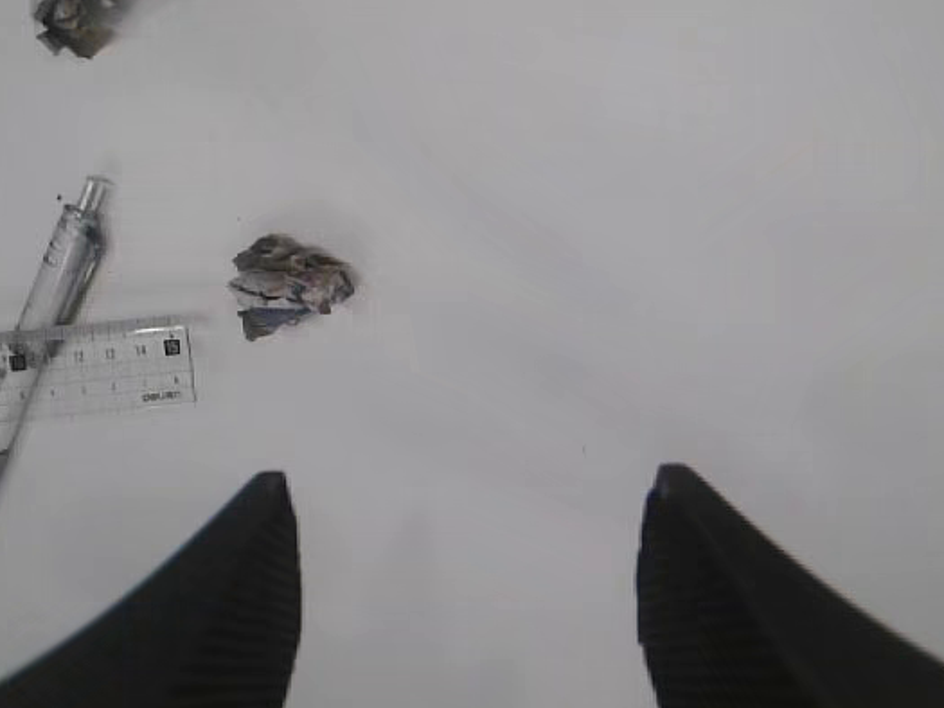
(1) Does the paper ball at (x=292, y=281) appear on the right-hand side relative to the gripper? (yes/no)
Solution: no
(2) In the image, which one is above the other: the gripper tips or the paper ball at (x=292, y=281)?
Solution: The paper ball at (x=292, y=281) appears above the gripper tips in the image.
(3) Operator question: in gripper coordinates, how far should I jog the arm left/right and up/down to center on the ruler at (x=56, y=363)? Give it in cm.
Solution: Move 12.9 cm left and 6.2 cm down.
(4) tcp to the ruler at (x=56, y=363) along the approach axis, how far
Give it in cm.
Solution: Around 15.9 cm forward.
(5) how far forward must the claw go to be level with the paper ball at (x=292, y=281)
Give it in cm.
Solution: 15.6 cm ahead.
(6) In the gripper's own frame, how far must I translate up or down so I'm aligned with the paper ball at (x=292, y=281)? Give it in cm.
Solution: Move 3.2 cm down.
